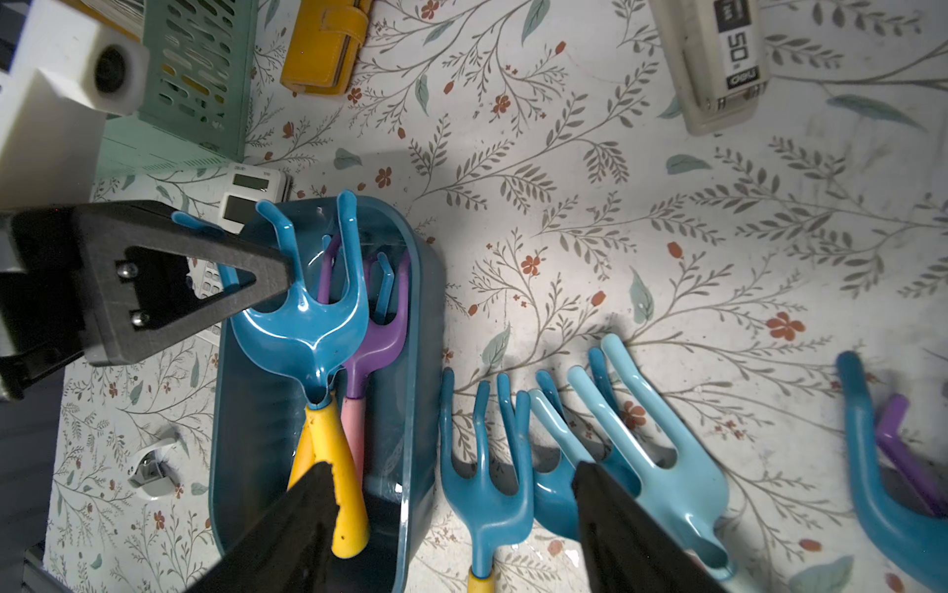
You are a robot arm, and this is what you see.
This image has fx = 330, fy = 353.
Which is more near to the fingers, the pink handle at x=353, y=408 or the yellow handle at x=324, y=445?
The yellow handle.
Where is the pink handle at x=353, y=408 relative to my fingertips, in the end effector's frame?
Left 79 mm, down 93 mm, forward 119 mm.
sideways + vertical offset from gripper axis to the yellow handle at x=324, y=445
Left 82 mm, down 77 mm.
